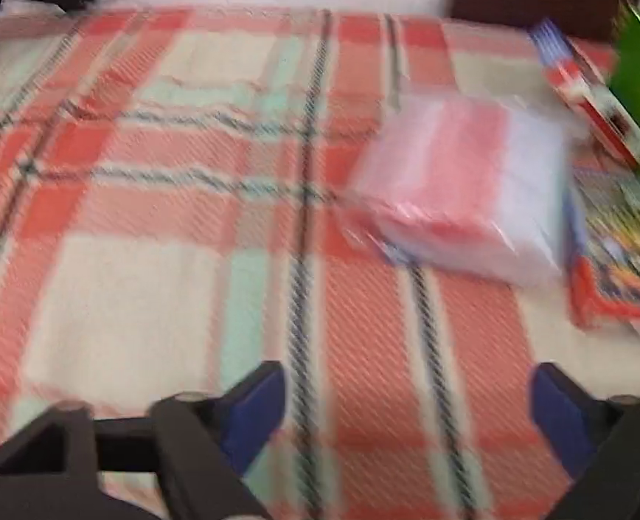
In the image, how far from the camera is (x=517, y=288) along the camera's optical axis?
223 millimetres

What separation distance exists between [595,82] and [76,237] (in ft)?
0.864

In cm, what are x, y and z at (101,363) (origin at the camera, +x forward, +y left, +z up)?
(19.1, 8.2, -3.8)

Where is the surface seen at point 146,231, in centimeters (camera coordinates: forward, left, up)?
(23.6, 7.7, 1.2)

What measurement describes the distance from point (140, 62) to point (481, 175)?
0.239 meters

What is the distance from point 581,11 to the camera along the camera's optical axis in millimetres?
400

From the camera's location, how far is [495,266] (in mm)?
218

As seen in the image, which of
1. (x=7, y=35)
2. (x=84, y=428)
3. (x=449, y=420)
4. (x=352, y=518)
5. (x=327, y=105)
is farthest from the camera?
(x=7, y=35)

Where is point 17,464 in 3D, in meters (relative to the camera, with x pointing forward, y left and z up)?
(0.075, 0.050, -0.032)

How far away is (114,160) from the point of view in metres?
0.266

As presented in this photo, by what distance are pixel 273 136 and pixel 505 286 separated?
0.469ft

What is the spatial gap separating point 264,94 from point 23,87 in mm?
167

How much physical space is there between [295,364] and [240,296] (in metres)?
0.037

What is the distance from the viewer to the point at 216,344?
0.658 ft

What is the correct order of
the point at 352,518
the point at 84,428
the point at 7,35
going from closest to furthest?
the point at 84,428
the point at 352,518
the point at 7,35

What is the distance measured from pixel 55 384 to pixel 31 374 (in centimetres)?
1.2

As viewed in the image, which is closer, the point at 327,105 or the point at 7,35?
the point at 327,105

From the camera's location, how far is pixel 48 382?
7.24 inches

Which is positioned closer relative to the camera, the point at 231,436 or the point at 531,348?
the point at 231,436

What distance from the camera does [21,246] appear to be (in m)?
0.228

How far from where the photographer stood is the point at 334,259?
231mm

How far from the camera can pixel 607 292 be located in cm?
20.1

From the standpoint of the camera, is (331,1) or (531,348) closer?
(531,348)
